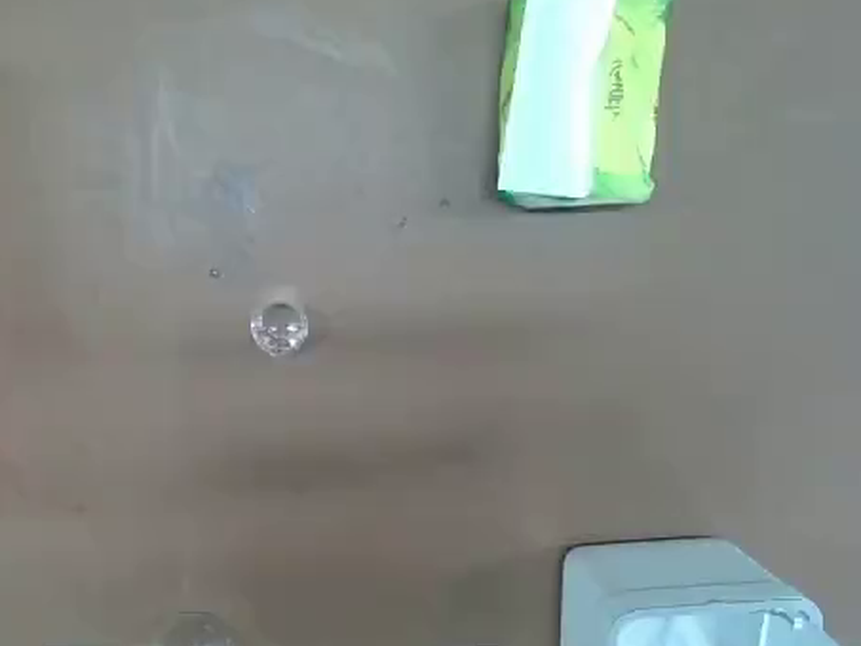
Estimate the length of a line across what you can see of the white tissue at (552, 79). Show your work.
Actual size ≈ 5.0 cm
Edge pixels: (515, 74), (596, 85)
Size in pixels = √((596 - 515)² + (85 - 74)²) = 82 px
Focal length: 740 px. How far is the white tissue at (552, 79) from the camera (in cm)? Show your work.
Depth = focal length × actual size / size in pixels = 740 × 5.0 / 82 = 45.1 cm
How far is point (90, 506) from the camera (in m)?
0.596
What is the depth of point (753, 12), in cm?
49.6
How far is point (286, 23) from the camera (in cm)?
49.7
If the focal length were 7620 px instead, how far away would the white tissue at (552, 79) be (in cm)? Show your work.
Depth = focal length × actual size / size in pixels = 7620 × 5.0 / 82 = 464.6 cm
